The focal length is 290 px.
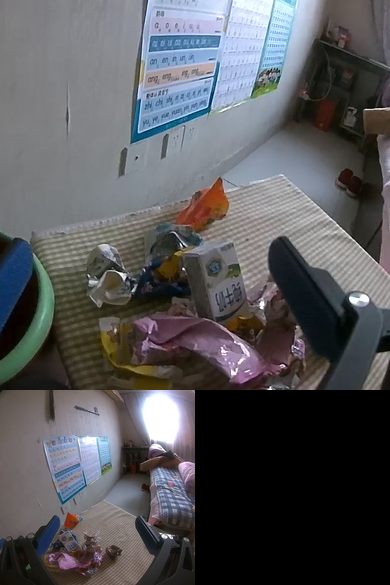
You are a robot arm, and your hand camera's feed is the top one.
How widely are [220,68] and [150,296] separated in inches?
32.33

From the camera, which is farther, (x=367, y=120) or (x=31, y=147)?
(x=367, y=120)

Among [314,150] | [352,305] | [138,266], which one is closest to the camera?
[352,305]

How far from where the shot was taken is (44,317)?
0.255 m

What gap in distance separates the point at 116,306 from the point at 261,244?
0.843ft

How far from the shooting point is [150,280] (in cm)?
34.4

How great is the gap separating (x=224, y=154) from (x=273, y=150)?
598 millimetres

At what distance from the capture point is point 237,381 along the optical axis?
207 mm

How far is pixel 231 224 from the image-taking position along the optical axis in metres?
0.499

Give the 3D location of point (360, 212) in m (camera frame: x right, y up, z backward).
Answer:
(0.848, -0.112, -1.304)

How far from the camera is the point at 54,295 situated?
1.037 feet

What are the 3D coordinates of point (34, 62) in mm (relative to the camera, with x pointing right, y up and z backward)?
(-270, 222, -398)

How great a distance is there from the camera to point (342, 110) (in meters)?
2.253

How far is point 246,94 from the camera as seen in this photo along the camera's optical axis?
124.1cm

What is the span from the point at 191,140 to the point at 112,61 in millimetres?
500

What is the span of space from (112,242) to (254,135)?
4.447 ft

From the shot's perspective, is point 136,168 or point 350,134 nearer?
point 136,168

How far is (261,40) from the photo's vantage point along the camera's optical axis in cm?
111.1

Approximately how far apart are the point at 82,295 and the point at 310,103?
8.055ft

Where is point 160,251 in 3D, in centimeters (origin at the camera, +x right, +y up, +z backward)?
(-4.6, -7.9, -39.1)

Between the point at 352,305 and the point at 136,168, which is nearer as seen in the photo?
the point at 352,305

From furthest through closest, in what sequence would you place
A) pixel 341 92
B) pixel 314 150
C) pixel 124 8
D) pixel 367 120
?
pixel 341 92
pixel 314 150
pixel 367 120
pixel 124 8

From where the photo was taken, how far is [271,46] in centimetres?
124.2
